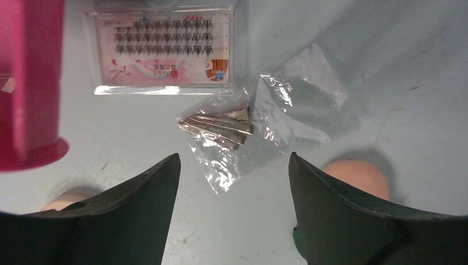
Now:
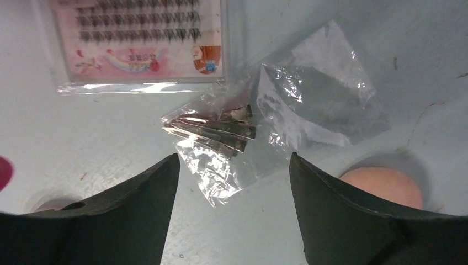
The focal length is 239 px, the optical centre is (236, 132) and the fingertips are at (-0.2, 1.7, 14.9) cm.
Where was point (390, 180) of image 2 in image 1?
[362, 171]
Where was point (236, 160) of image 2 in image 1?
[237, 153]
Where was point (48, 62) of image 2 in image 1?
[90, 68]
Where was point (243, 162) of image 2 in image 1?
[242, 154]
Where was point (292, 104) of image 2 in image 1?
[283, 107]
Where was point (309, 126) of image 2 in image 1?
[297, 125]
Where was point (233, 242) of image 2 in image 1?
[231, 227]
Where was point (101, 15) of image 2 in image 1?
[135, 33]
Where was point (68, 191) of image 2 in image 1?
[89, 179]
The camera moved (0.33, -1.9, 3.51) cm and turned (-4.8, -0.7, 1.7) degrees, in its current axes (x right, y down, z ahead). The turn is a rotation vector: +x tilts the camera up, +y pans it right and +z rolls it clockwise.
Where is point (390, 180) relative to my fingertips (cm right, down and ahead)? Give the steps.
Same point in image 1: (362, 171)
Lens distortion: small
Corrected for the turn = (362, 171) rotated by (4.8, 0.7, -1.7) degrees = (365, 147)
Shift in y = 147 - 180 = -33 px
Pixels from centre = 147 - 132 = 15 px
Depth = (focal length × move down - pixels from centre × move ahead) / shift = (239 × (-1.9) - 15 × 3.51) / (-33) = (-454.1 - 52.65) / (-33) = -506.75 / (-33) = 15.4 cm
Right of the camera ≈ 10.1 cm
Down from the camera ≈ 3.1 cm
From the fingertips = (right, down, depth) - fingertips = (10.1, 3.1, 15.4) - (-0.2, 1.7, 14.9) = (10.3, 1.4, 0.5) cm
Between the fingers? no
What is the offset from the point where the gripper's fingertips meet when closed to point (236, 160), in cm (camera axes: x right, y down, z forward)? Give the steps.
Same point in image 1: (237, 153)
Lens distortion: small
Corrected for the turn = (237, 153) rotated by (4.8, 0.7, -1.7) degrees = (240, 133)
Shift in y = 133 - 160 = -27 px
Pixels from centre = 133 - 132 = 1 px
Depth = (focal length × move down - pixels from centre × move ahead) / shift = (239 × (-1.9) - 1 × 3.51) / (-27) = (-454.1 - 3.51) / (-27) = -457.61 / (-27) = 16.9 cm
Right of the camera = (x - centre x) × depth / focal length = (236 - 236) × 16.9 / 239 = 0.0 cm
Down from the camera = (y - centre y) × depth / focal length = (160 - 132) × 16.9 / 239 = 2.0 cm
From the fingertips = (right, down, depth) - fingertips = (0.0, 2.0, 16.9) - (-0.2, 1.7, 14.9) = (0.2, 0.3, 2.0) cm
Between the fingers? no
